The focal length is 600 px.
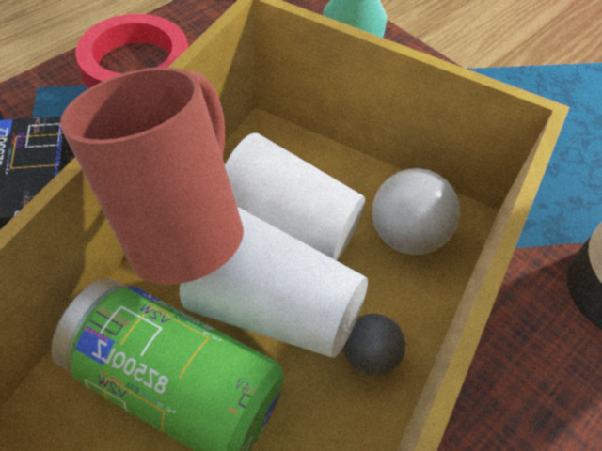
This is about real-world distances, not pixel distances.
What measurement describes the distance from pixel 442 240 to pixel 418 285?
4.3cm

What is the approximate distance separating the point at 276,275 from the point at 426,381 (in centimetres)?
13.9

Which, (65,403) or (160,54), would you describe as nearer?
(65,403)

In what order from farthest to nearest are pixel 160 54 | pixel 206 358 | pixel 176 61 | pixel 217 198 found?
pixel 160 54
pixel 176 61
pixel 206 358
pixel 217 198

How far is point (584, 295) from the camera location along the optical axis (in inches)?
17.94

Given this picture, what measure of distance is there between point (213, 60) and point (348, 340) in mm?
232

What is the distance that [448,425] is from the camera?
409 millimetres

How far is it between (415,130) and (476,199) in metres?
0.084

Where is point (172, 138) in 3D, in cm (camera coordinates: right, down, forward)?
(-6.2, -4.2, 28.9)

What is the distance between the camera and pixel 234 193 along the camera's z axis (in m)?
0.434

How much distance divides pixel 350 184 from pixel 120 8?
163.0 cm

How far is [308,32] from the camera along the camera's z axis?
1.553 feet

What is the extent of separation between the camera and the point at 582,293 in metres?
0.457

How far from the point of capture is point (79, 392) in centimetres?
40.5

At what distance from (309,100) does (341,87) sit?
3.9 centimetres

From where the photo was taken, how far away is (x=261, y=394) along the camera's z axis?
34.4 centimetres

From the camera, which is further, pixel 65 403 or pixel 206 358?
pixel 65 403

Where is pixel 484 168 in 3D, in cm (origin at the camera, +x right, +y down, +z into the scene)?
(14.9, -4.6, 48.8)

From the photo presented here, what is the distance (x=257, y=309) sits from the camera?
36.8cm

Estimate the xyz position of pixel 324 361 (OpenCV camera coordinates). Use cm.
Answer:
(1.7, 9.6, 42.7)

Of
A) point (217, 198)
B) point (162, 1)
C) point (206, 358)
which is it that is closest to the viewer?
point (217, 198)

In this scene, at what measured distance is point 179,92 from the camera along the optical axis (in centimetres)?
33.5
